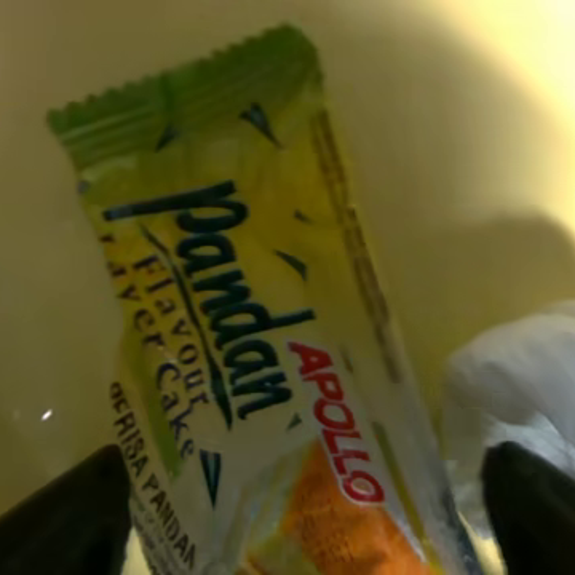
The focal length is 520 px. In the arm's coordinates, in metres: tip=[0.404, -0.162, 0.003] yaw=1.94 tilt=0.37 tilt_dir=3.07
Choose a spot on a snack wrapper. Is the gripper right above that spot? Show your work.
Snack wrapper: at (275, 438)
Going straight down, the gripper lands at: (301, 472)
Offset right in the picture ≈ -0.006 m
Offset up in the picture ≈ 0.011 m
Picture right, in the arm's axes = (cos(yaw), sin(yaw)) = (cos(1.94), sin(1.94)) = (-0.361, 0.933)
Picture up, in the arm's axes = (-sin(yaw), cos(yaw)) = (-0.933, -0.361)
Move = offset right * picture right + offset up * picture up = -0.006 * (-0.361, 0.933) + 0.011 * (-0.933, -0.361) = (-0.008, -0.010) m
New position = tip + move = (0.404, -0.162) + (-0.008, -0.010) = (0.396, -0.172) m
Length of the move = sqrt((-0.008)^2 + (-0.010)^2) = 0.013 m
Lined up (within 0.02 m)? 0.013 < 0.02, so yes
